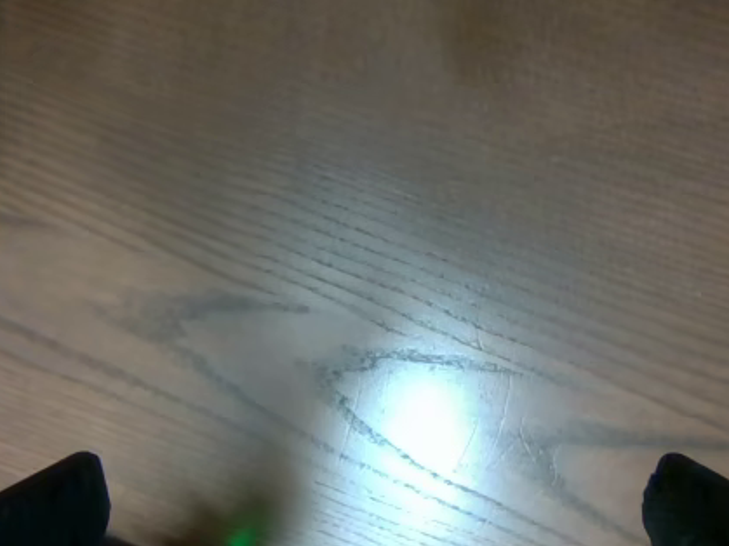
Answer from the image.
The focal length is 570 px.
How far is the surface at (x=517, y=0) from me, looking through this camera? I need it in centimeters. Roughly 22.8 centimeters.
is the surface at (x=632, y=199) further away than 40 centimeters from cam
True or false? false
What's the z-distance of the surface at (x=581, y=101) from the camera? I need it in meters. The depth is 0.233 meters.
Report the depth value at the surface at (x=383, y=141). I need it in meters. Approximately 0.254 meters.
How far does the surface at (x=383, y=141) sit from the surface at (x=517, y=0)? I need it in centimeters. 7.8 centimeters
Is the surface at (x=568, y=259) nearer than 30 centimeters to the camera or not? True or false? true
